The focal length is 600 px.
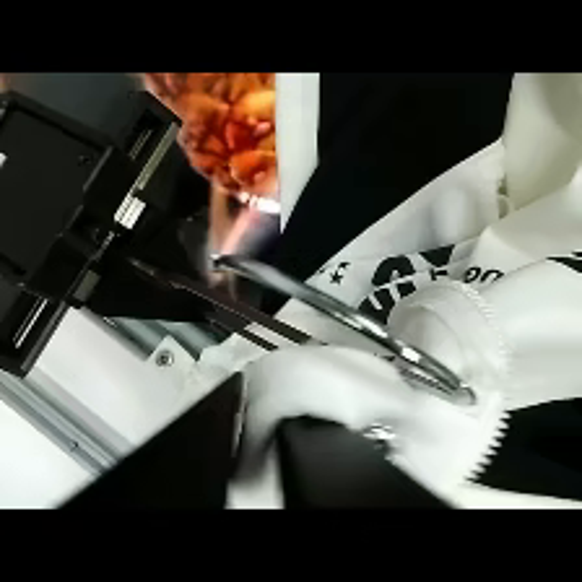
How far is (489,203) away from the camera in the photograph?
0.334 metres

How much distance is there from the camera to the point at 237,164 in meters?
0.411

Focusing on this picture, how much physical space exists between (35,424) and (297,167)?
30.8 centimetres

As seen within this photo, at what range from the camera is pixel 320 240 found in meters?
0.386

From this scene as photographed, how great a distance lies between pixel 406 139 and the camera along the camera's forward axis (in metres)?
0.360

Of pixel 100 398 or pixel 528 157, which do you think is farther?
pixel 100 398

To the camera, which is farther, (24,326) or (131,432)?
(131,432)

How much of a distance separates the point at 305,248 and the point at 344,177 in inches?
2.00

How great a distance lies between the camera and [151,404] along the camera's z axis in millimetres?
474

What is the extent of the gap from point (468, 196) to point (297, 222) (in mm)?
109

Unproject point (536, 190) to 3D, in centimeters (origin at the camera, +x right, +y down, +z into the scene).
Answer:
(15.2, -7.1, 32.0)

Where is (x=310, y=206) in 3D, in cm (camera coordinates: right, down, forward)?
(3.8, -7.6, 38.9)

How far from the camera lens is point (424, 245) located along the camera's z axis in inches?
13.86

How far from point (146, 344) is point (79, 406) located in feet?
0.279

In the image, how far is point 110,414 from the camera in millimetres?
487

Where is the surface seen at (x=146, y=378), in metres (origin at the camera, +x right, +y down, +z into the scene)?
(-0.084, 0.044, 0.473)

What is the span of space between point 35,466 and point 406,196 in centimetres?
37.9

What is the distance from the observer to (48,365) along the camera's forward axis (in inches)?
19.77

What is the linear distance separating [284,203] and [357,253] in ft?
0.213

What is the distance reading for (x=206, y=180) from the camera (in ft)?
1.382

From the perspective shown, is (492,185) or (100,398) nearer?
(492,185)
